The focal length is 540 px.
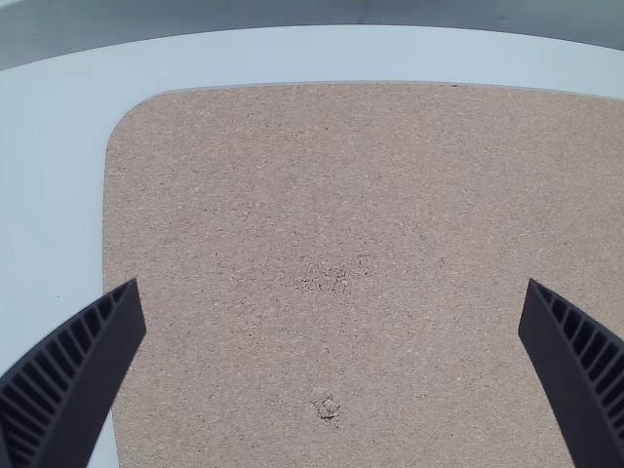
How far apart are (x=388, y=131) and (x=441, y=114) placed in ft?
0.122

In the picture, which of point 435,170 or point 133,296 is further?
point 435,170

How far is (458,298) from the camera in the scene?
29.6 cm

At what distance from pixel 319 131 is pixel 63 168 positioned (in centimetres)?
15.9

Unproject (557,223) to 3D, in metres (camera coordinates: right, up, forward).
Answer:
(0.140, 0.013, 0.315)

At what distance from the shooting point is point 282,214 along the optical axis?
0.295m

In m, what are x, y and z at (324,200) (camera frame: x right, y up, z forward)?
(-0.007, 0.024, 0.299)

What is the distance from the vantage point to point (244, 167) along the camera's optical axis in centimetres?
29.8

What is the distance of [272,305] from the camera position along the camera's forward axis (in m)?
0.283

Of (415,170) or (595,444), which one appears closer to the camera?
(595,444)

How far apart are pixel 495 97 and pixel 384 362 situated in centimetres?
18.5

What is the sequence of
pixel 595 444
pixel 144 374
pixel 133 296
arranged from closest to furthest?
pixel 595 444, pixel 133 296, pixel 144 374

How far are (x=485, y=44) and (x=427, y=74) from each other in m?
0.057

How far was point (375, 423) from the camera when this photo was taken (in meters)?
0.276

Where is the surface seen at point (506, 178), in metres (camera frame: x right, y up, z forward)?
(0.105, 0.040, 0.317)

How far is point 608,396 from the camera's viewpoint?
88mm

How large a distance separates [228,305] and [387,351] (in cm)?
8.9

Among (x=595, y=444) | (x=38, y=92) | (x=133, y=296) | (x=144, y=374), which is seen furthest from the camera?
(x=38, y=92)

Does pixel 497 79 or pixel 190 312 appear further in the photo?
pixel 497 79

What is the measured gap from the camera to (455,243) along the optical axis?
0.303 meters

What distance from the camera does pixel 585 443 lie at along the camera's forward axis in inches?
3.57

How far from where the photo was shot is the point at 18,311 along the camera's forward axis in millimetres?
265

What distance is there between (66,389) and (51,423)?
1.1cm
